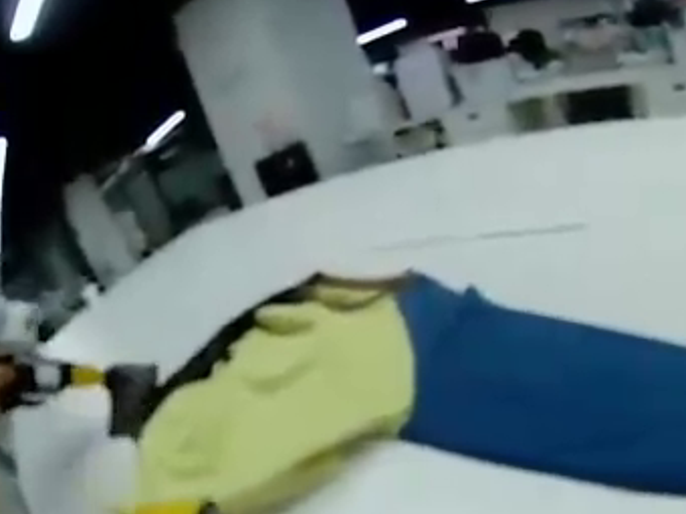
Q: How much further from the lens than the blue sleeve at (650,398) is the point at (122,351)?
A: 22 in
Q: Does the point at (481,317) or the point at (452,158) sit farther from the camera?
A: the point at (452,158)
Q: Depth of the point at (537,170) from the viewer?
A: 25 in
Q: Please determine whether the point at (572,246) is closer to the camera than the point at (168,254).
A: yes
